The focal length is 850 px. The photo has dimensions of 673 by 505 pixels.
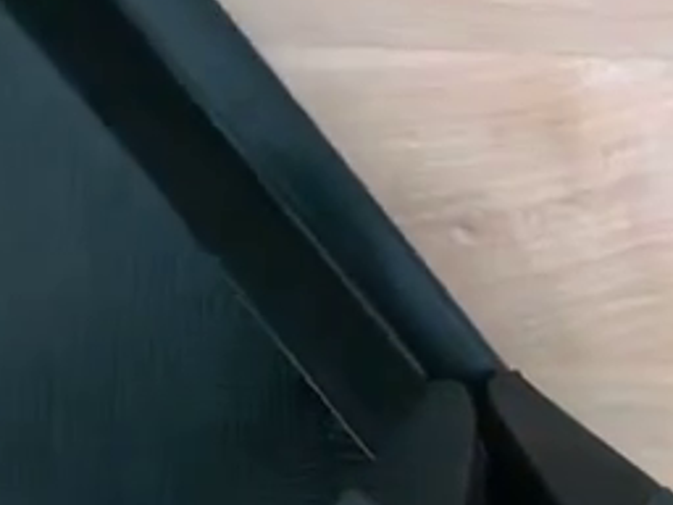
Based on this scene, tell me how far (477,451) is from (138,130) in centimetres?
6.7

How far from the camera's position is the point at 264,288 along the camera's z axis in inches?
4.82

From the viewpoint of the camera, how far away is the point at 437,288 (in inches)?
4.82

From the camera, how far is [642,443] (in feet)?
0.42

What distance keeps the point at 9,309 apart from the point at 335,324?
0.05 m

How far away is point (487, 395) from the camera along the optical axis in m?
0.10

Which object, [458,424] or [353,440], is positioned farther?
[353,440]

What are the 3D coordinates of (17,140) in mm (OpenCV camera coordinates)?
(-44, -15, 121)

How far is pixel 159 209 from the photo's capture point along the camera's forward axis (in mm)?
122

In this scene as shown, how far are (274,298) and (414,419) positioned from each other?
0.04m

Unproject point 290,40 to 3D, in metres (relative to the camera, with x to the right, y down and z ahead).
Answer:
(-0.006, -0.030, 0.121)

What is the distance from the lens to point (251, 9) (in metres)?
0.12

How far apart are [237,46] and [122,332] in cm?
4.4

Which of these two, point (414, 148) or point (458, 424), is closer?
point (458, 424)

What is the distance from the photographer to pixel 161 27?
120 millimetres

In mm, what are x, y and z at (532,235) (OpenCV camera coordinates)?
(29, -2, 124)

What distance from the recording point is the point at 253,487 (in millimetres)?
124

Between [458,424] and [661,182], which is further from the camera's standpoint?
[661,182]

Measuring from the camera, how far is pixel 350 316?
0.400ft

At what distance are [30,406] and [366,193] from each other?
5.7 cm
